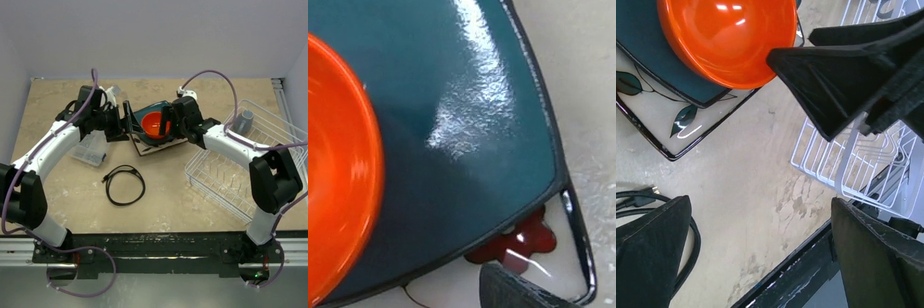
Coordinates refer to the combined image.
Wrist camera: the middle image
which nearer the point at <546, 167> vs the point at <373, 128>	The point at <373, 128>.
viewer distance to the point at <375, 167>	146mm.
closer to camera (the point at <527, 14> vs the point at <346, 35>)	The point at <346, 35>.
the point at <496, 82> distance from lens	199mm.
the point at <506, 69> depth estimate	199mm.
